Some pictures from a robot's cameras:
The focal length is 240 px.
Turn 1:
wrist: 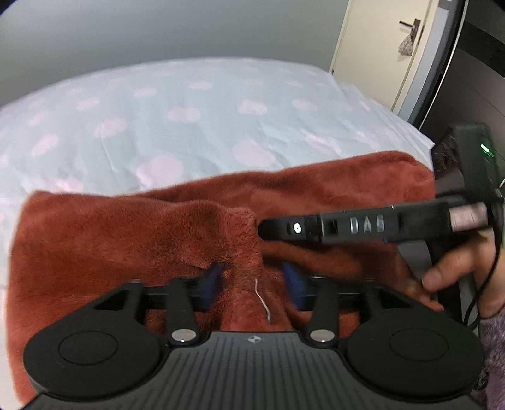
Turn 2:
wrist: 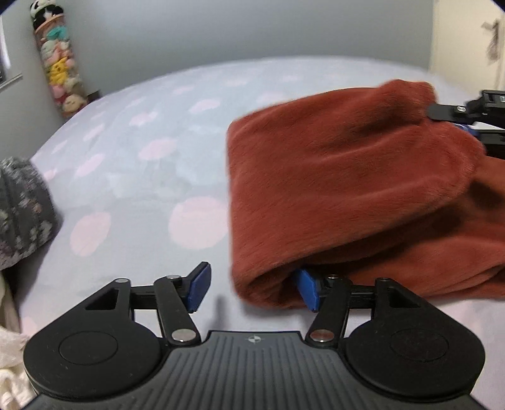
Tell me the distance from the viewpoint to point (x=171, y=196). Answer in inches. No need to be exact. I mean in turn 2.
It's roughly 10 inches from the lens.

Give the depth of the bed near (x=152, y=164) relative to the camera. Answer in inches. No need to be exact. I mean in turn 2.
About 12 inches from the camera.

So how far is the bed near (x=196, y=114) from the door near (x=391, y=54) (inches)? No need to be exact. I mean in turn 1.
~67 inches

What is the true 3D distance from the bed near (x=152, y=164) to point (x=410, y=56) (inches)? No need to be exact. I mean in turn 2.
They're about 87 inches apart.

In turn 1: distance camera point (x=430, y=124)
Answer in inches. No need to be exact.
That's 49 inches.

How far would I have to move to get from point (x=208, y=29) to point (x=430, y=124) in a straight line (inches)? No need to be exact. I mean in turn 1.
The distance is about 66 inches.

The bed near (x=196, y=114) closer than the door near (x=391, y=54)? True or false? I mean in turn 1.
true

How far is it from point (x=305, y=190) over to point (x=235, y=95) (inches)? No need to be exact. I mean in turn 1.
Straight line: 13 inches.

